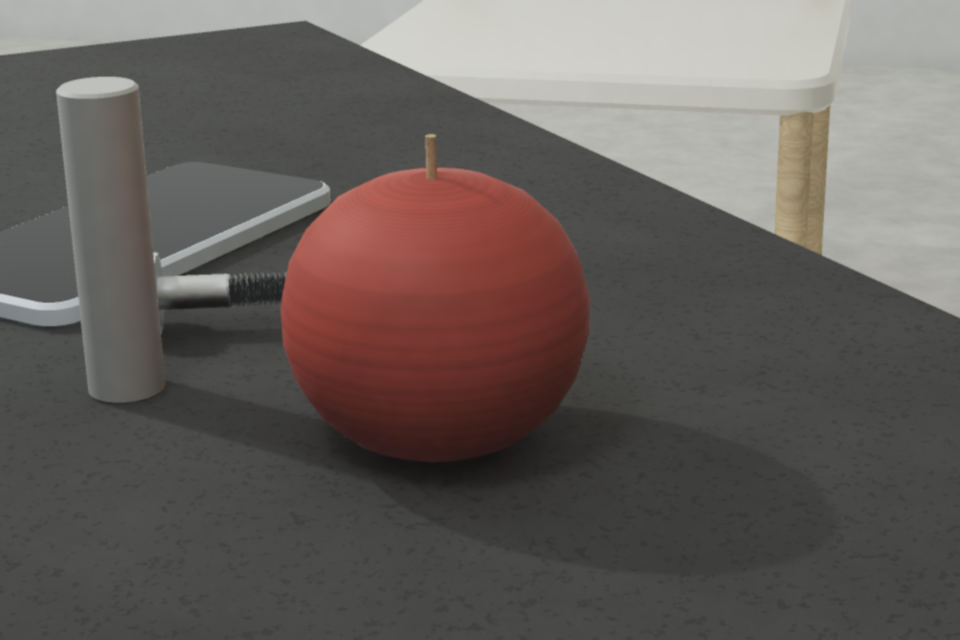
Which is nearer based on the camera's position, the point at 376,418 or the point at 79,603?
the point at 79,603

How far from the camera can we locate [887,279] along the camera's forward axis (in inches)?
91.59

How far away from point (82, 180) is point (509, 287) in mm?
120

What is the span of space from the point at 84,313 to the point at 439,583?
0.139 metres

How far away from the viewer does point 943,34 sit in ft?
11.322

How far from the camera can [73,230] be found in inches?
17.48

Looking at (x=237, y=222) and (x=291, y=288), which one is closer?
(x=291, y=288)

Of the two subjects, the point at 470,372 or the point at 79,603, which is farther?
the point at 470,372

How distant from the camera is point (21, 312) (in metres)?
0.510

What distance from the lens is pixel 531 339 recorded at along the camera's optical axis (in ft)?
1.280

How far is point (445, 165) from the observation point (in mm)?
666

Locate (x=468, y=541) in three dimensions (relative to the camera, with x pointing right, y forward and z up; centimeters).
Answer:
(-0.3, 38.4, -4.9)

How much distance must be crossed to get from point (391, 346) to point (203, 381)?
4.09 inches

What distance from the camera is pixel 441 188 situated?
0.400m

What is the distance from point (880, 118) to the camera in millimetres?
3118

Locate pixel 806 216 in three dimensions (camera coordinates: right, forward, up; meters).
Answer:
(0.281, 1.486, 0.089)

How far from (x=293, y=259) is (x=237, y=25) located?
3480 mm
